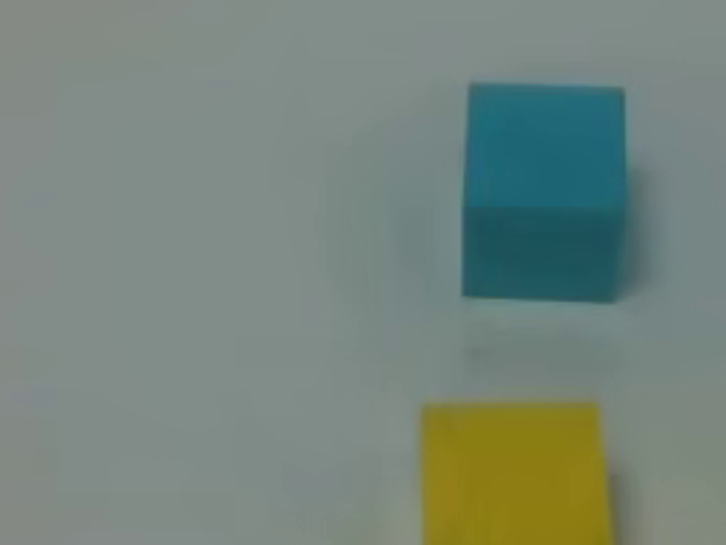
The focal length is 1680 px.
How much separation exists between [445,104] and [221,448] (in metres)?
0.13

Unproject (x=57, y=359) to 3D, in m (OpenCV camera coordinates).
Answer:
(-0.078, 0.022, 0.432)

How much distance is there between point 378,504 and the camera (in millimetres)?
399

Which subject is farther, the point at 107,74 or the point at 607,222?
the point at 107,74

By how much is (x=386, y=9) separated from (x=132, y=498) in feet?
0.59

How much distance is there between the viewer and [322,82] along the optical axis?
489mm

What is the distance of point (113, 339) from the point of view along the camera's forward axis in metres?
0.43

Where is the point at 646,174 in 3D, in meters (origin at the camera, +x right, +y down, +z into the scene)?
(0.078, -0.027, 0.459)

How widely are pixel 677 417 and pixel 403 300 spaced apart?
0.08m

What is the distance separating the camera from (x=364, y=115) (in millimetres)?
480

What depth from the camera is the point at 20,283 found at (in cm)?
44.8

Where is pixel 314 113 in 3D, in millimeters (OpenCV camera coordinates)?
(-14, -46, 482)

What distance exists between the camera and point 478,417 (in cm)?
37.2

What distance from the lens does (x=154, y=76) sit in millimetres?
494

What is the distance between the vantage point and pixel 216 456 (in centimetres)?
41.0

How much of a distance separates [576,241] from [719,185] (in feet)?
0.20

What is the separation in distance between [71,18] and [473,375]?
180 millimetres

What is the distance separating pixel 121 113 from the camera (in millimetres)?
486

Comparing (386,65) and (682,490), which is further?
(386,65)

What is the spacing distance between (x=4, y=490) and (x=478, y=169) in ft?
0.46
